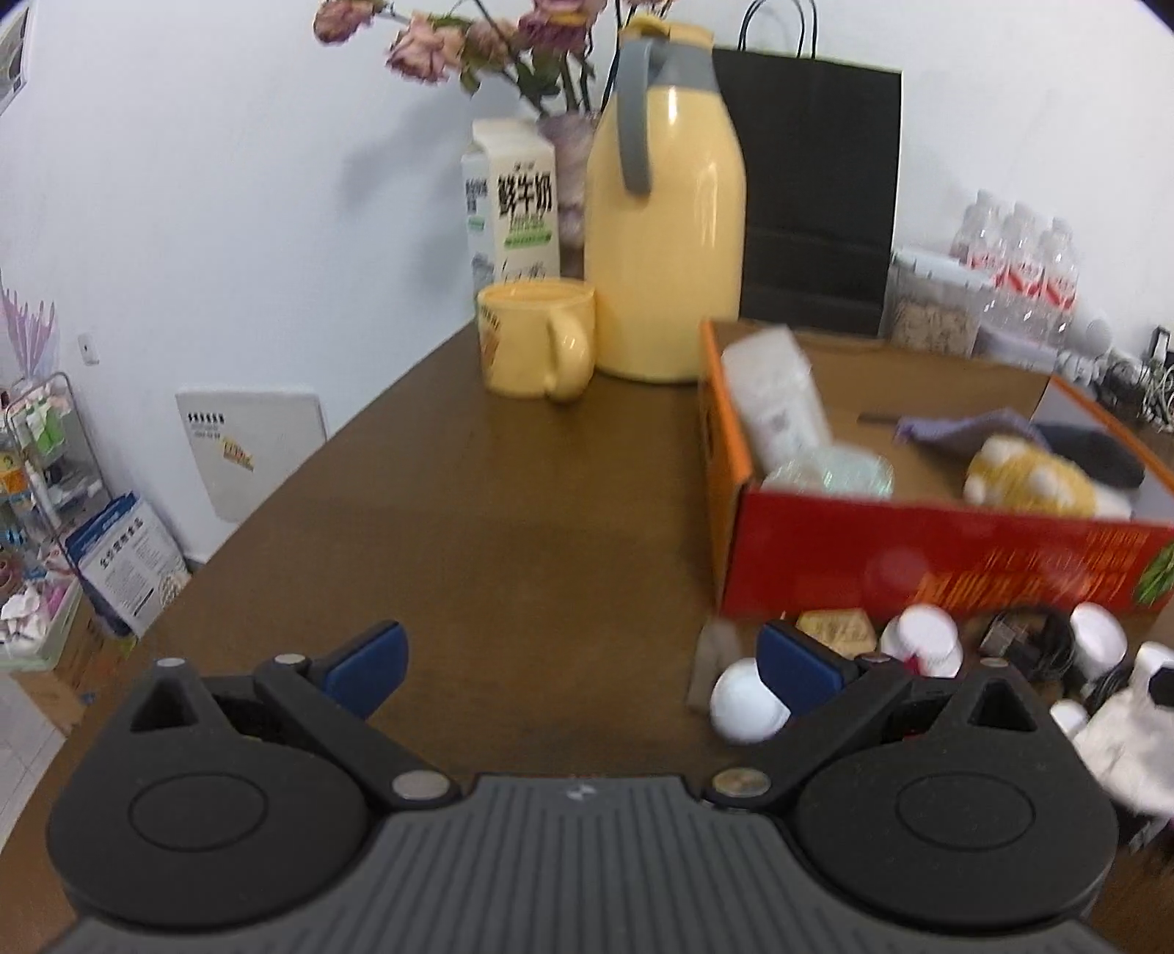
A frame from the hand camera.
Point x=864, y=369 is forty-four millimetres above the table.
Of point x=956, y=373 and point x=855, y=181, point x=855, y=181 is higher.
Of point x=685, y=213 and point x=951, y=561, point x=951, y=561 is lower.
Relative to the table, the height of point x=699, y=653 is zero millimetres.
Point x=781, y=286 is sixty-three millimetres above the table.
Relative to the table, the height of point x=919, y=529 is sixty-one millimetres.
